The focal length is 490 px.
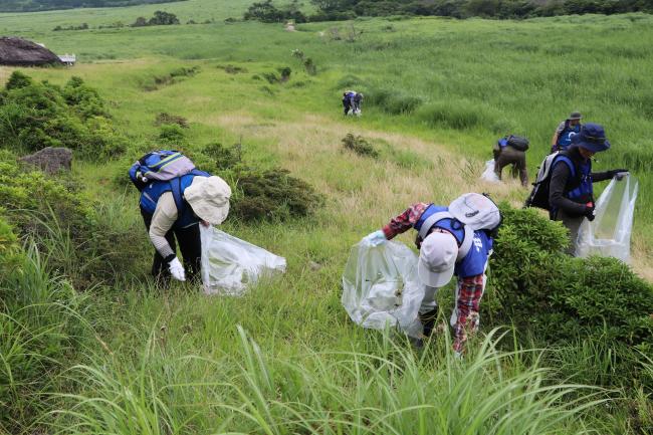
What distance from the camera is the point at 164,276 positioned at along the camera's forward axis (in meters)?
4.25

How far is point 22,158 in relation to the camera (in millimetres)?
6723

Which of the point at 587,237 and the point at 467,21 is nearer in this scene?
the point at 587,237

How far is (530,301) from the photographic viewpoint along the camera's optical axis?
12.5ft

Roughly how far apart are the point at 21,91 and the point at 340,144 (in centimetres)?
622

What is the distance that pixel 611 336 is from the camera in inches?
132

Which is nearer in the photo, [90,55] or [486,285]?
[486,285]

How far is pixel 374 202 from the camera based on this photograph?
7.28 m

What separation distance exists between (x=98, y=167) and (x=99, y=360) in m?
5.94

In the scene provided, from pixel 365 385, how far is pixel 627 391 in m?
2.08

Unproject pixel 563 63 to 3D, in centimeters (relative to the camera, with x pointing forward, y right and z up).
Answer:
(2031, 974, 633)

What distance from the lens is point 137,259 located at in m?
4.43

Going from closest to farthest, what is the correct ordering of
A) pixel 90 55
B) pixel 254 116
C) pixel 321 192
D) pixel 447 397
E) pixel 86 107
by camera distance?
pixel 447 397 < pixel 321 192 < pixel 86 107 < pixel 254 116 < pixel 90 55

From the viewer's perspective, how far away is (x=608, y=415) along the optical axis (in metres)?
2.85

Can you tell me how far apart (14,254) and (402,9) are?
6735 cm

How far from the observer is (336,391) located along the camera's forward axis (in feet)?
7.14

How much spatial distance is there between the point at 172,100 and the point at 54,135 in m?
7.75

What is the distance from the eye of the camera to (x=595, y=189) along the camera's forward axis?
8781 millimetres

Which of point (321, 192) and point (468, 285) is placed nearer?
point (468, 285)

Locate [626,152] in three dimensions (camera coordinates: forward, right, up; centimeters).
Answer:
(1007, 612, 133)

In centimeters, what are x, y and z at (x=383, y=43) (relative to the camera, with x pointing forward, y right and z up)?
(3397, 391, 1196)

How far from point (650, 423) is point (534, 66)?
2025 centimetres

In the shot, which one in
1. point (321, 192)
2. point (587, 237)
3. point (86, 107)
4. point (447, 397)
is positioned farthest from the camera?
point (86, 107)
